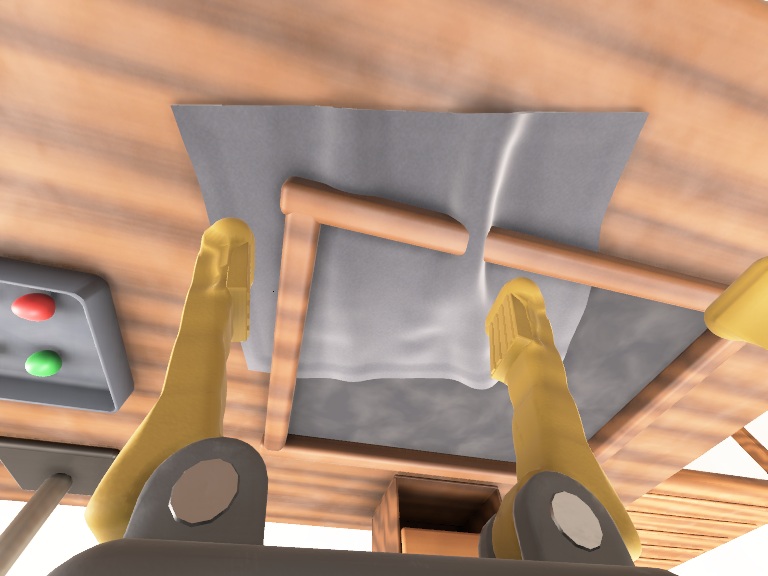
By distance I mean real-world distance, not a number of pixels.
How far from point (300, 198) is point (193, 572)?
0.590 ft

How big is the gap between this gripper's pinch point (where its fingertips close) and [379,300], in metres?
0.11

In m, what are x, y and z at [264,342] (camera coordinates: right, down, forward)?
(-0.106, 0.048, 0.283)

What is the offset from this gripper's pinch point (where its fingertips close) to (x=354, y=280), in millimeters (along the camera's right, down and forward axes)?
(-20, -1, 97)

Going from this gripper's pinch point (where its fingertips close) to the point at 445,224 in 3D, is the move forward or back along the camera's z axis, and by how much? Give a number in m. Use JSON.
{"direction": "forward", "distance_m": 0.067}

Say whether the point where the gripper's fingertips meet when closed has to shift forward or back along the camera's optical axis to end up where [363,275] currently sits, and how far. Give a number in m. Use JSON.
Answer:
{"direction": "forward", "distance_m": 0.098}

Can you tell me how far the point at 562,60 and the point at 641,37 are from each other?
0.04 metres

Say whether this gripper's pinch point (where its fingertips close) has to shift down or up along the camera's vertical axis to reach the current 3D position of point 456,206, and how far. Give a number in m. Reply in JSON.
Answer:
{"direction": "up", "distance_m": 0.048}

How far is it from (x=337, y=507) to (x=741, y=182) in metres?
0.57

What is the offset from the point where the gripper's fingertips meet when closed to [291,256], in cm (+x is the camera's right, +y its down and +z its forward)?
(-6.0, -1.6, 7.6)

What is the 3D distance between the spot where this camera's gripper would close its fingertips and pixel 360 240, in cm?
8.7

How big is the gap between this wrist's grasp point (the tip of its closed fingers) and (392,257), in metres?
0.09

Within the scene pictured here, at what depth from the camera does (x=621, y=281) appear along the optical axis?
0.23 meters

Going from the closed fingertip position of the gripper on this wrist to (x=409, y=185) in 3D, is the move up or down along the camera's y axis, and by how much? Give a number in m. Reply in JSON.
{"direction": "up", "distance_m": 0.063}

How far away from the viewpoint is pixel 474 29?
0.556 feet

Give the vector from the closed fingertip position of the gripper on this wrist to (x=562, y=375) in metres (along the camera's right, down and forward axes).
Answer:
(0.055, 0.031, -0.039)

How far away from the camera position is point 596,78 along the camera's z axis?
18.3 centimetres

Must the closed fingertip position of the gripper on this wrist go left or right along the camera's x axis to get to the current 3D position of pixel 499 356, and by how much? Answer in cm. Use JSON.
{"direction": "right", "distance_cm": 4.2}

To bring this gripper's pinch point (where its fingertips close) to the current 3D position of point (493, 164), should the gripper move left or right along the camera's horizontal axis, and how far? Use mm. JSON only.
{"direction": "right", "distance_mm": 65}

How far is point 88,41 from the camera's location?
0.554 feet
